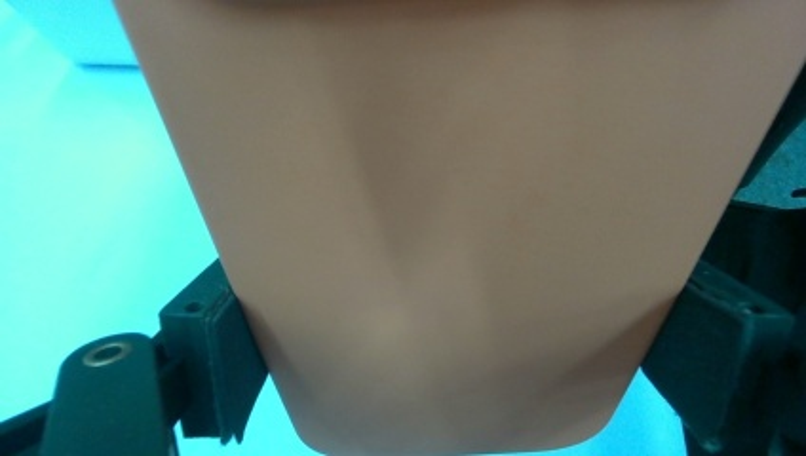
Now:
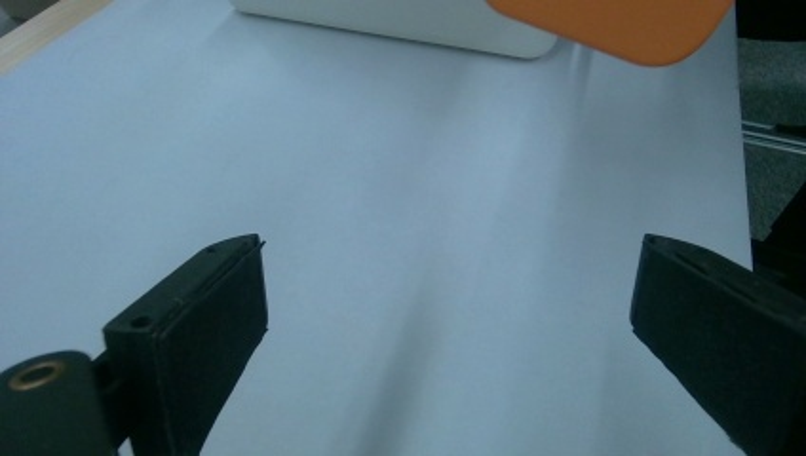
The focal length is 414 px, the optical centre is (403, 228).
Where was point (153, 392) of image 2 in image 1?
on the gripper
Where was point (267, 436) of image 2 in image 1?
out of view
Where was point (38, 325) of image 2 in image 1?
out of view
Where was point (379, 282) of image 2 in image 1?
hidden
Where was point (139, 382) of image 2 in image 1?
on the gripper
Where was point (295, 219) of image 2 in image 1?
hidden
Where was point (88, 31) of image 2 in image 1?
out of view
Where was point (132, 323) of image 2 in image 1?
on the gripper
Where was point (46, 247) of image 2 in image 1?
out of view
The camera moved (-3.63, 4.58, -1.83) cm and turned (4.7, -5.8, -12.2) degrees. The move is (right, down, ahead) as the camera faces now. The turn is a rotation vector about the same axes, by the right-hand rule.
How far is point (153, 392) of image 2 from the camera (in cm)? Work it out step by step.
In image 1: it moves with the camera, so can't triangulate
Estimated depth ≈ 6.0 cm
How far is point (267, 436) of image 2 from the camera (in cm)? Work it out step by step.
In image 1: out of view, so can't triangulate
Estimated depth ≈ 16.6 cm
